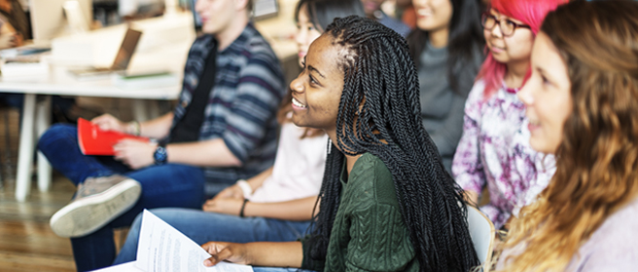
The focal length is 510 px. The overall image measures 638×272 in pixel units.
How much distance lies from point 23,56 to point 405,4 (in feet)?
8.51

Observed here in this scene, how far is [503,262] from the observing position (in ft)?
2.78

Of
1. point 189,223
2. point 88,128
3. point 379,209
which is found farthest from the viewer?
point 88,128

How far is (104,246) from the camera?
1.46 meters

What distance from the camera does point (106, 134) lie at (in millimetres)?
1786

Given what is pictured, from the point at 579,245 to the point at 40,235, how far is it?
2293mm

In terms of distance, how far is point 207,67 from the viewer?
1913mm

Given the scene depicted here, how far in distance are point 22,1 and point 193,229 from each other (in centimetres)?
286

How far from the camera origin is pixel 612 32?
620 mm

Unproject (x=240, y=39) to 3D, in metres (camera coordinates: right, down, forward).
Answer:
(-0.28, -0.34, 1.81)

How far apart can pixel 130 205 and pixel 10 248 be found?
3.45 feet

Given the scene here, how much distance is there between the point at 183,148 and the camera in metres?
1.76

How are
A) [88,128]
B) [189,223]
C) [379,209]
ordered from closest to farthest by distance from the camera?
1. [379,209]
2. [189,223]
3. [88,128]

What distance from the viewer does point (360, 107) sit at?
35.8 inches

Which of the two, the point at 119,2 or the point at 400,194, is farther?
the point at 119,2

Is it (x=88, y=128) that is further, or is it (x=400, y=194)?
(x=88, y=128)

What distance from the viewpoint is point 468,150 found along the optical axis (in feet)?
4.83

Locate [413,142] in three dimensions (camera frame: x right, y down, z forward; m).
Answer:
(0.17, 0.01, 0.91)

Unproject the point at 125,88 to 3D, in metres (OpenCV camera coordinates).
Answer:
(-0.86, -0.21, 2.27)

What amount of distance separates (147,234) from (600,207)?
0.80 m

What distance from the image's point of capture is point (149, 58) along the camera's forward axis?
3043mm

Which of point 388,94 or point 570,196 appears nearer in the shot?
point 570,196

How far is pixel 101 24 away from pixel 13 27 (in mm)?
655
